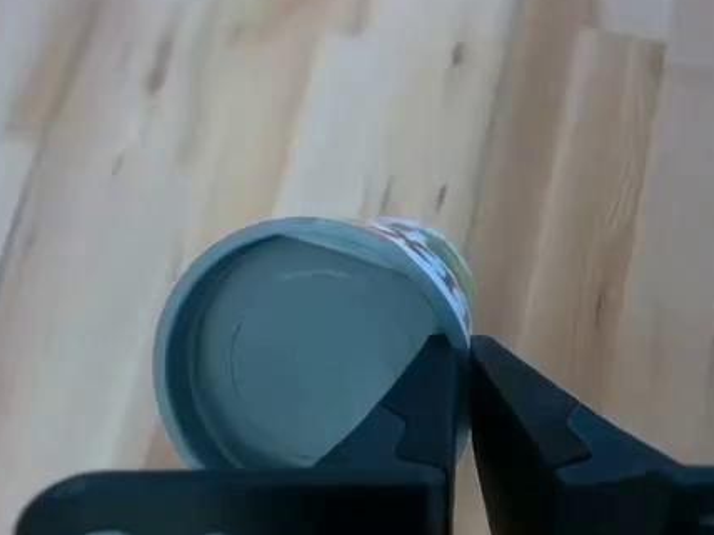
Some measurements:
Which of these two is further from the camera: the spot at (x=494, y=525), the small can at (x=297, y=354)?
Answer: The small can at (x=297, y=354).
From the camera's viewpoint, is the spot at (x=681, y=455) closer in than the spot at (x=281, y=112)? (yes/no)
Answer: Yes.
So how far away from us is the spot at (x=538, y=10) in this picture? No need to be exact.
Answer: Approx. 0.27 m.
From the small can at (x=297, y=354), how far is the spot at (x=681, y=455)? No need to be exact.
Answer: Approx. 0.20 m.
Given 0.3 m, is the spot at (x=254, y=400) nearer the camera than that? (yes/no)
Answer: Yes.
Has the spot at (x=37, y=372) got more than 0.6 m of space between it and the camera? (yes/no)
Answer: No.
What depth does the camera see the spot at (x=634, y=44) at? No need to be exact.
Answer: Approx. 0.26 m.
